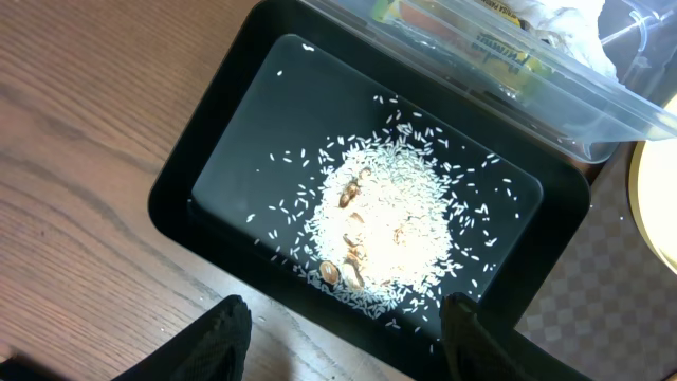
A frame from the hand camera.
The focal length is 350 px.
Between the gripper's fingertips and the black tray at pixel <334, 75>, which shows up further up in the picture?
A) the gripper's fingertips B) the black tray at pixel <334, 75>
B)
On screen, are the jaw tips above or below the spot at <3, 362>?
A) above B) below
A)
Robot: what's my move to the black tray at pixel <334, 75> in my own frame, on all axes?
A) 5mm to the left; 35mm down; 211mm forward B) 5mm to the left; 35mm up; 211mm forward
B)
